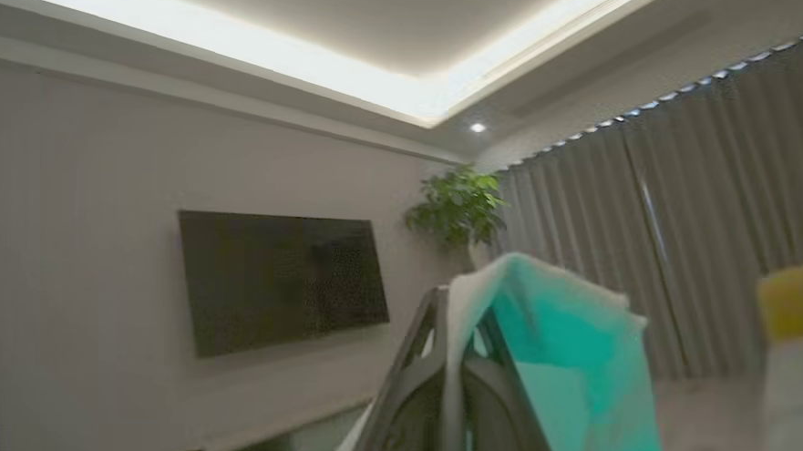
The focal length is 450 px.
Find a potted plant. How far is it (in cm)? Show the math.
Position in the image: (454, 216)
Edges: (422, 186), (499, 228)
Span in the image = √((499 − 422)² + (228 − 186)²) = 88 px
Real span ≈ 68.8 cm
Distance = focal length × real span / span in the image = 450 × 68.8 / 88 = 351.8 cm
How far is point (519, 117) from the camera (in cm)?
390.9
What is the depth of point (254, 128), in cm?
263.3
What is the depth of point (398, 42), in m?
2.86
